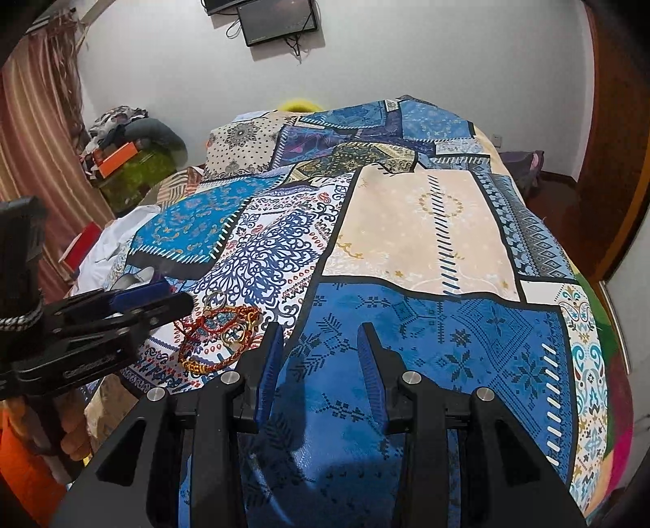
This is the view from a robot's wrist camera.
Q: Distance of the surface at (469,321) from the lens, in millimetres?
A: around 139 millimetres
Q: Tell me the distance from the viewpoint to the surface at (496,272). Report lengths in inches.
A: around 6.7 inches
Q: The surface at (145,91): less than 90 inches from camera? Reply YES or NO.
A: YES
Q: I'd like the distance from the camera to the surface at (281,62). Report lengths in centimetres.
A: around 104.5 centimetres
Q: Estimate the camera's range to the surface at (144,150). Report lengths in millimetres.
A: around 1241 millimetres
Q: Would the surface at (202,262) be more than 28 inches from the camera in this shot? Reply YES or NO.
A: NO
